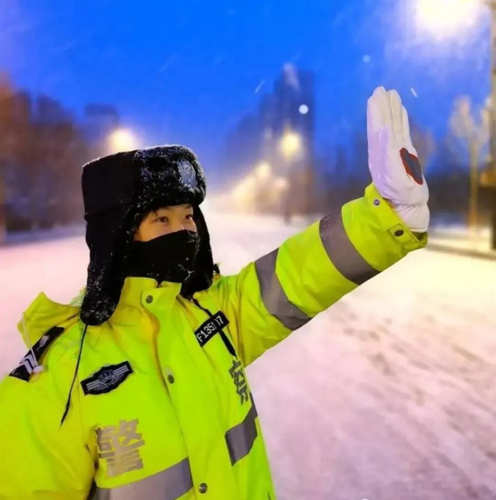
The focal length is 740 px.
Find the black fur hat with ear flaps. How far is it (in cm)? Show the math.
Location: (125, 213)
Edges: (88, 323), (169, 145)
Size in the image = sqrt((169 - 88)^2 + (323 - 145)^2) = 196 px
Physical size: about 35.1 cm
Depth = focal length * physical size / size in the image = 740 * 35.1 / 196 = 132.5 cm
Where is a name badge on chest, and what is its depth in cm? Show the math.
Location: (211, 327)
Edges: (198, 340), (224, 315)
Size in the image = sqrt((224 - 198)^2 + (340 - 315)^2) = 36 px
Physical size: about 6.9 cm
Depth = focal length * physical size / size in the image = 740 * 6.9 / 36 = 141.8 cm
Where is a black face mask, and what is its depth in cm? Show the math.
Location: (165, 257)
Edges: (128, 267), (199, 247)
Size in the image = sqrt((199 - 128)^2 + (267 - 247)^2) = 74 px
Physical size: about 13.3 cm
Depth = focal length * physical size / size in the image = 740 * 13.3 / 74 = 133.0 cm
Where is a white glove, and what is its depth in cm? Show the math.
Location: (396, 159)
Edges: (376, 89), (416, 231)
Size in the image = sqrt((416 - 376)^2 + (231 - 89)^2) = 148 px
Physical size: about 26.8 cm
Depth = focal length * physical size / size in the image = 740 * 26.8 / 148 = 134.0 cm
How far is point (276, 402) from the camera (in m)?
2.064
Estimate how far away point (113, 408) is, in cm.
124.7
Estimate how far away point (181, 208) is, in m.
1.371
